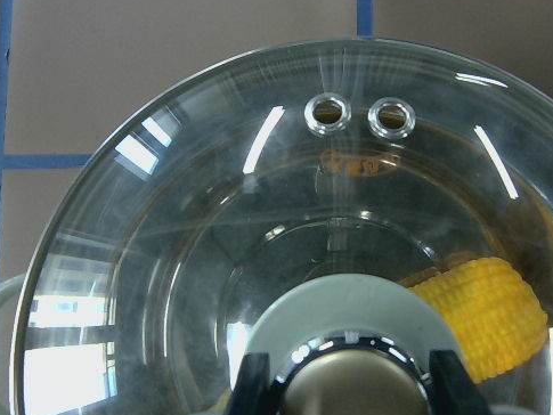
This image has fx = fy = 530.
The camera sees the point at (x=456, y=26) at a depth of 0.325 meters.
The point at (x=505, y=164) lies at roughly 0.217 meters from the camera.
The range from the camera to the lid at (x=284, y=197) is 0.250 meters.
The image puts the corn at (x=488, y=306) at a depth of 0.224 meters.
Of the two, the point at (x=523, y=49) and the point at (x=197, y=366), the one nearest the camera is the point at (x=197, y=366).
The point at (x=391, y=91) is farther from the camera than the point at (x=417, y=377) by 0.080 meters.
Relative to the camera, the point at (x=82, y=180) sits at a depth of 0.216 meters.
